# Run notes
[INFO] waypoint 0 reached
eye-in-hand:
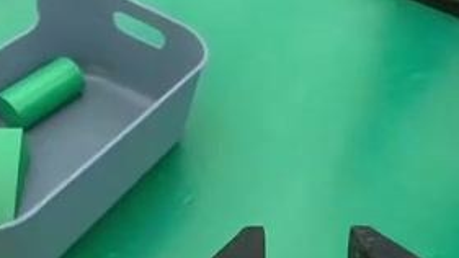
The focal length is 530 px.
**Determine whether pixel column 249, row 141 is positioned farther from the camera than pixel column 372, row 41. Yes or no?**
no

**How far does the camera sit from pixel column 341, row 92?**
18.9 inches from the camera.

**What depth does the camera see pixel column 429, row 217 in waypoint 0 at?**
It's roughly 15.3 inches from the lens.

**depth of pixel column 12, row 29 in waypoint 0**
That's 19.4 inches.

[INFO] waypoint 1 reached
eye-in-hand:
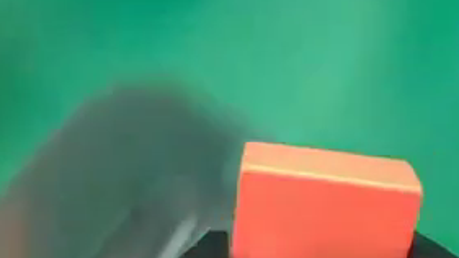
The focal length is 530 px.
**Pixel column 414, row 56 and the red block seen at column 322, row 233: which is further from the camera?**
It would be pixel column 414, row 56.

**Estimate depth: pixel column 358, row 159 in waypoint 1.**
3.7 inches.

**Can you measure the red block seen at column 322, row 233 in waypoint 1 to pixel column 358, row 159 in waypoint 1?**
Somewhere around 0.6 inches.

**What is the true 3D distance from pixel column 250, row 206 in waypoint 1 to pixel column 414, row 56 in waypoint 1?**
It's about 8.8 inches.

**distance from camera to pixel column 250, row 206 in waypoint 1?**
Pixel column 250, row 206 in waypoint 1 sits about 3.5 inches away.

